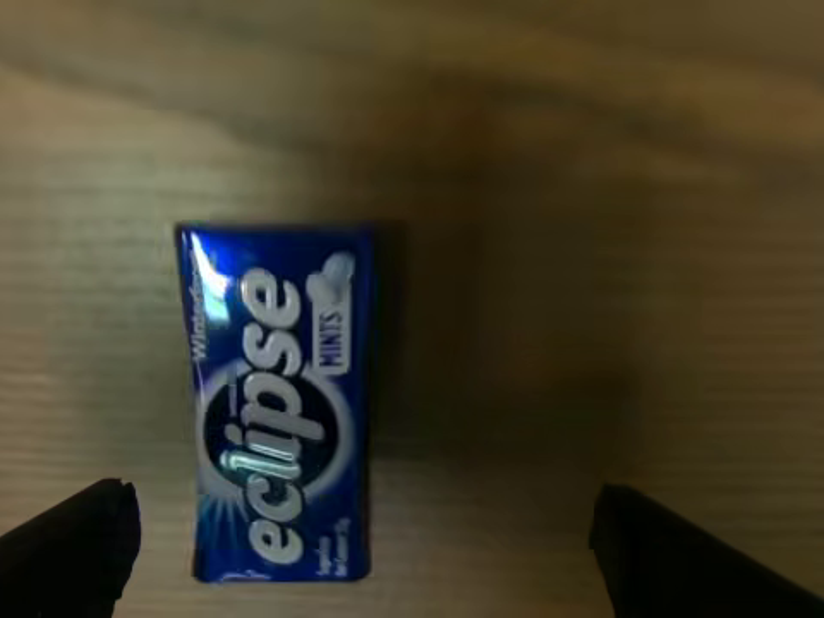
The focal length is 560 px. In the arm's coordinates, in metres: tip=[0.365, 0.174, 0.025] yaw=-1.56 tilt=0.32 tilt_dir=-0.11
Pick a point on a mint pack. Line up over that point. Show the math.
Mint pack: at (282, 428)
Going straight down, the gripper lands at: (370, 445)
Gap right in the image ≈ -0.018 m
Gap up in the image ≈ 0.004 m
Image right, in the arm's axes = (cos(yaw), sin(yaw)) = (cos(-1.56), sin(-1.56)) = (0.011, -1.000)
Image up, in the arm's axes = (-sin(yaw), cos(yaw)) = (1.000, 0.011)
Move = gap right × image right + gap up × image up = -0.018 × (0.011, -1.000) + 0.004 × (1.000, 0.011) = (0.004, 0.018) m
Goal = tip + move = (0.365, 0.174) + (0.004, 0.018) = (0.369, 0.192) m
Distance to move = √(0.004² + 0.018²) = 0.018 m
Lined up already (within 0.02 m)? 0.018 < 0.02, so yes
